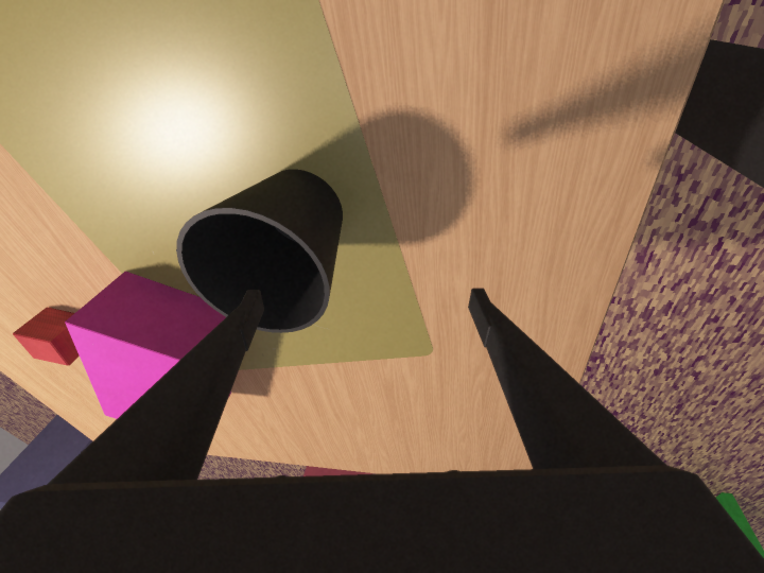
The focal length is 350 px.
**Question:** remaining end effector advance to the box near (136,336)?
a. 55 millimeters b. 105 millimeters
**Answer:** b

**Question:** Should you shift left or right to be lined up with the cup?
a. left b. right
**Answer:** a

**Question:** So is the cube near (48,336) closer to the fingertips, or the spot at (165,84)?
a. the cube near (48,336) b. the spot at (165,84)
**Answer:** b

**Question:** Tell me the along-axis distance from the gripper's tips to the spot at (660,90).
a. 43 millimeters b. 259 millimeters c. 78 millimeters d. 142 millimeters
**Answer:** c

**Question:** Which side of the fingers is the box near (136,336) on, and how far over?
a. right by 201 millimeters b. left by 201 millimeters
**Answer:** b

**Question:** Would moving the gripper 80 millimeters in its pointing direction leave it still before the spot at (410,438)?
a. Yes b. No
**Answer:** a

